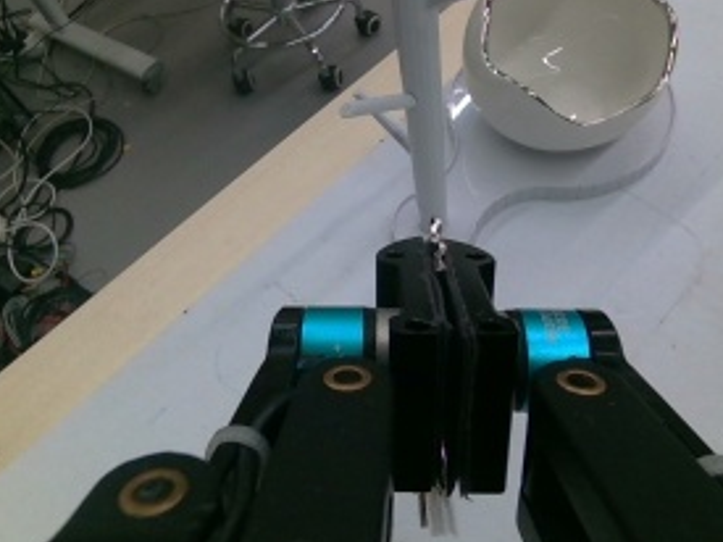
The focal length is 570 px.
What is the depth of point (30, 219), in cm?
130.5
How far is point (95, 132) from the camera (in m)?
1.43
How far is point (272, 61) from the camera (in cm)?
149.6
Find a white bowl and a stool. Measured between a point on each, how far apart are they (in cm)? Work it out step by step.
White bowl: pixel (571, 32), depth ≈ 41.0 cm
Stool: pixel (279, 6), depth ≈ 138.2 cm
Gap across the image ≈ 58.8 cm
Depth gap = 138.2 - 41.0 = 97.2 cm
Straight-line distance = √(gap across the image² + depth gap²) = √(58.8² + 97.2²) = 113.6 cm
